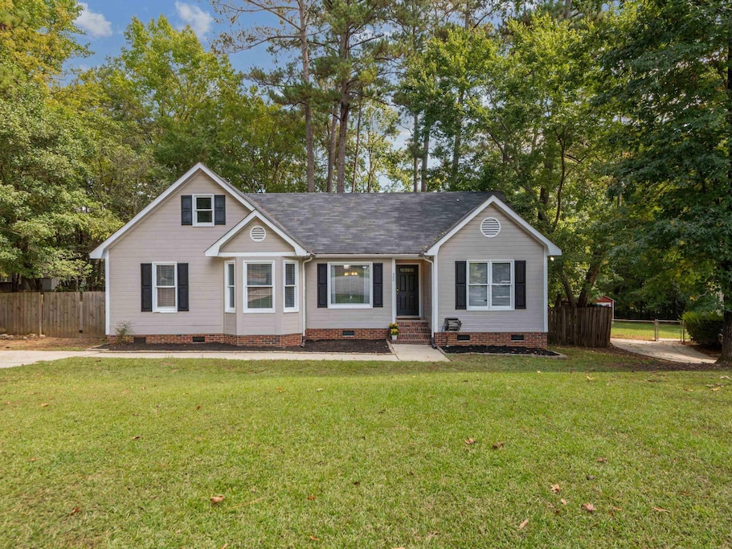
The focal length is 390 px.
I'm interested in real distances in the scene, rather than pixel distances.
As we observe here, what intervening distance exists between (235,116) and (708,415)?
95.7ft

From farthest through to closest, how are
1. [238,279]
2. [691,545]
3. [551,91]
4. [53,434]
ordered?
[551,91] → [238,279] → [53,434] → [691,545]

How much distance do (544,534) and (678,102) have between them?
488 inches

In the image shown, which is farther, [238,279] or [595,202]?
[595,202]

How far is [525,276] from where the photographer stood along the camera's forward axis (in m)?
13.5

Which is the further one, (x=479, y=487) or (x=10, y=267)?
(x=10, y=267)

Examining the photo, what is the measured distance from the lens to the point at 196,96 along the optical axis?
2796 cm

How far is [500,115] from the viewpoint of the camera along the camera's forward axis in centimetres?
1713

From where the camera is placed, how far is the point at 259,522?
119 inches

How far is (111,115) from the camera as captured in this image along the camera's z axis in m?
26.5

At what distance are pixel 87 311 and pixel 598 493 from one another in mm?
16980

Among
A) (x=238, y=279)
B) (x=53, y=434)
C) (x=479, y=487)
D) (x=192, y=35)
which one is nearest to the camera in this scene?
(x=479, y=487)

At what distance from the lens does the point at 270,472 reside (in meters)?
3.78

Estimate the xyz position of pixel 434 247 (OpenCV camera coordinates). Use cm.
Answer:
(229, -90, 1322)

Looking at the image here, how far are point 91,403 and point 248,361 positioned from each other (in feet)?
14.9

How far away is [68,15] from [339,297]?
22988 millimetres

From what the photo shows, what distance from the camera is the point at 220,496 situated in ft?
11.0

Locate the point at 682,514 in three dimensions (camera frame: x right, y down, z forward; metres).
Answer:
(2.55, 1.94, 3.21)

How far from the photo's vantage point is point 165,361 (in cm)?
1017

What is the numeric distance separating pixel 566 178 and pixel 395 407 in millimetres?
15070

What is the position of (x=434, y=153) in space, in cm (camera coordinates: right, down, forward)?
(393, -706, 2262)

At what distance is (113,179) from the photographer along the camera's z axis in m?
19.7

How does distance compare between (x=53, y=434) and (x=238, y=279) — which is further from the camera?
(x=238, y=279)
